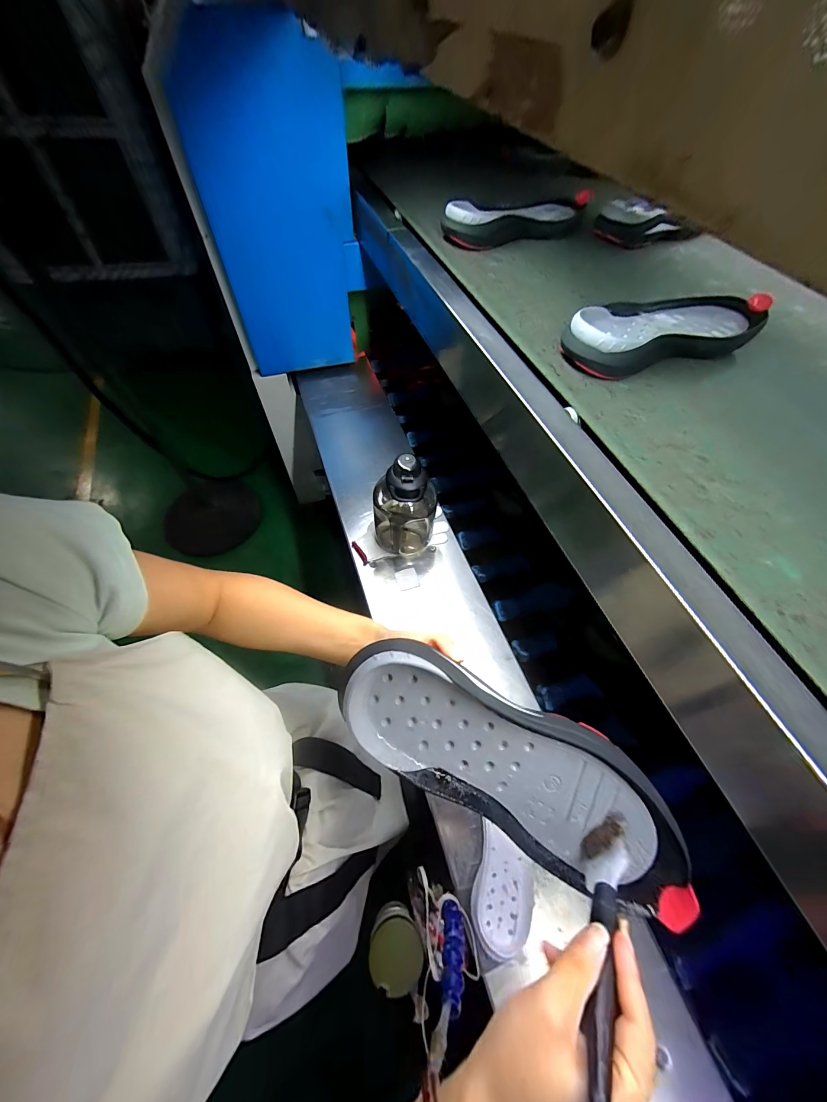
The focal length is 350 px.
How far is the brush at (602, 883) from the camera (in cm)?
21.5
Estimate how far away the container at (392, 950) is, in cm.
47.3
